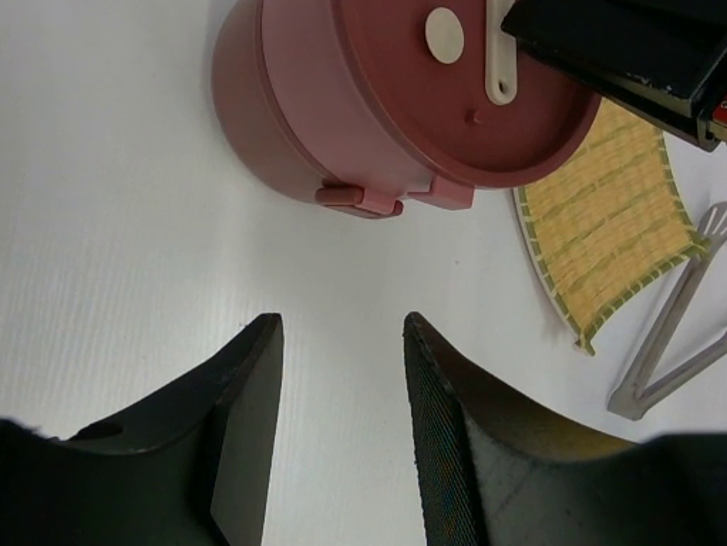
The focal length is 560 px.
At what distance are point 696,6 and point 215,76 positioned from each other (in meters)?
0.239

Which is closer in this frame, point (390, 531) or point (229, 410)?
point (229, 410)

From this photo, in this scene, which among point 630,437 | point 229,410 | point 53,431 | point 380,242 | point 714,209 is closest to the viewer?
point 229,410

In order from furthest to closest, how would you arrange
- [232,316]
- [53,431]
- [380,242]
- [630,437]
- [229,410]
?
[630,437] > [380,242] > [232,316] > [53,431] > [229,410]

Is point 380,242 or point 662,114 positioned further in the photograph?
point 380,242

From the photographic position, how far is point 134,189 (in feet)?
0.995

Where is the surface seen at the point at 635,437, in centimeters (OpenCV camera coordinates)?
(26.8, 16.2, 56.3)

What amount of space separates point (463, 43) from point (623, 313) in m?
0.412

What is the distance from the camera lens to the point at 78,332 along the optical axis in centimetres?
29.2

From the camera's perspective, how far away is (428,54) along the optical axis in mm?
210

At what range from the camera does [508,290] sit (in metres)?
0.461

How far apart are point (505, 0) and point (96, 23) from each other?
214mm

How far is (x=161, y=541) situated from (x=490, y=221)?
0.413 meters

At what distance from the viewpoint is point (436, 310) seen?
1.383 ft

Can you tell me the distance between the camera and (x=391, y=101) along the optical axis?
0.634 feet

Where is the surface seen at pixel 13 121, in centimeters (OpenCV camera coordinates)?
(-17.9, -7.7, 27.0)

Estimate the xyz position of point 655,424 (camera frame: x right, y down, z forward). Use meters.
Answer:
(0.297, 0.154, 0.582)

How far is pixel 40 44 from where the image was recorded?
0.902 ft

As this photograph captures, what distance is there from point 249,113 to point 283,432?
202 millimetres

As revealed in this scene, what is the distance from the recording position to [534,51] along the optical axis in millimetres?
231

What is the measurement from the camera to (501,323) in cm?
45.9

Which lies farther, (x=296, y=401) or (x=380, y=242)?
(x=380, y=242)

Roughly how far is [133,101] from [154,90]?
14 millimetres
